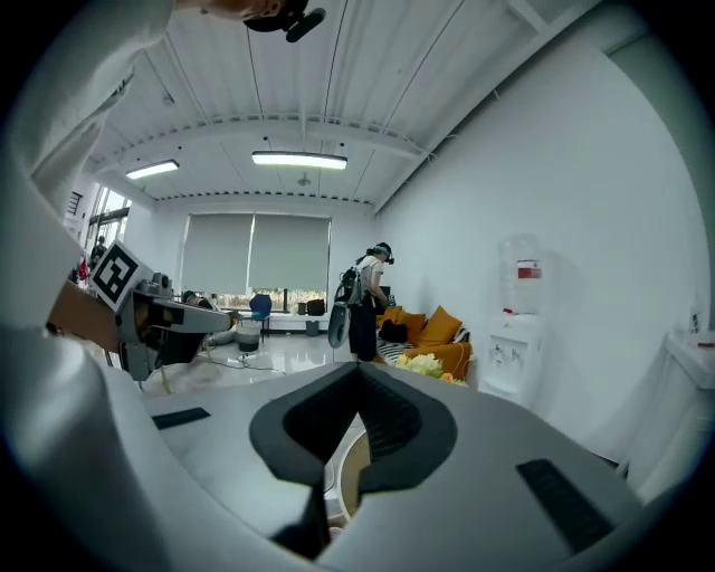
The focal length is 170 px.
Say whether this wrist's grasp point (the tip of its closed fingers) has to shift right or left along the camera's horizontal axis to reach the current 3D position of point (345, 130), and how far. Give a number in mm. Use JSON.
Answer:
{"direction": "left", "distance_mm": 152}

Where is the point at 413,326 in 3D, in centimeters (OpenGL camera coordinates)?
(64.6, -55.1, -192.4)

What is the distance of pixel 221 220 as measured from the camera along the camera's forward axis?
10.417 ft

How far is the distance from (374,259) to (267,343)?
234.7 cm

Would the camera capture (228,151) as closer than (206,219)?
Yes

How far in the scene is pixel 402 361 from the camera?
1.746 feet

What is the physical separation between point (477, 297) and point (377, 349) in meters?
1.099

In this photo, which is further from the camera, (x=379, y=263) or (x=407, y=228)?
(x=407, y=228)

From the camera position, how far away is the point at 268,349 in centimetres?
238.8

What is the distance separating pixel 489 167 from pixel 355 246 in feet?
9.574

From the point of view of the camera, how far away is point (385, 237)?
3.357m

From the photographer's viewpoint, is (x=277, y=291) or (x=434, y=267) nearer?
(x=434, y=267)

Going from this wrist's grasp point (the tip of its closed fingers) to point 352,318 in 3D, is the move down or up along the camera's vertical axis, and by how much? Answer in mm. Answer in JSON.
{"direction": "down", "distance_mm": 339}

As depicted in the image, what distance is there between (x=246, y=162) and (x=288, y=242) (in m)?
1.804

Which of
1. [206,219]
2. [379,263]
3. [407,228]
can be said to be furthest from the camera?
[206,219]

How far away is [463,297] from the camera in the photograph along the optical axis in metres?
1.477

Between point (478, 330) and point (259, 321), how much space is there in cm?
311.7

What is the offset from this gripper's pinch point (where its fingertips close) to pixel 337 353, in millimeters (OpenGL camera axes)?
(-320, -1065, -2353)

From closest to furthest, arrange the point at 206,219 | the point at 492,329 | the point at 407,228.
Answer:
1. the point at 492,329
2. the point at 407,228
3. the point at 206,219

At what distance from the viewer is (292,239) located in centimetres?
355.2

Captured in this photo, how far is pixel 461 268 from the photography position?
150.3cm

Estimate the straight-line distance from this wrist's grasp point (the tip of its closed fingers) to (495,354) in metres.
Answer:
1.165

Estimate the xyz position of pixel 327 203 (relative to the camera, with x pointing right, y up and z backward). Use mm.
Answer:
(-688, 1674, -3499)

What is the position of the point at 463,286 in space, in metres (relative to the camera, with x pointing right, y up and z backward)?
(0.993, -0.060, -1.482)

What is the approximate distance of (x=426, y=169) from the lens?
1.997 meters

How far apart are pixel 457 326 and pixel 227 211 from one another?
4707 mm

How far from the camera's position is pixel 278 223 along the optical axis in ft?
11.465
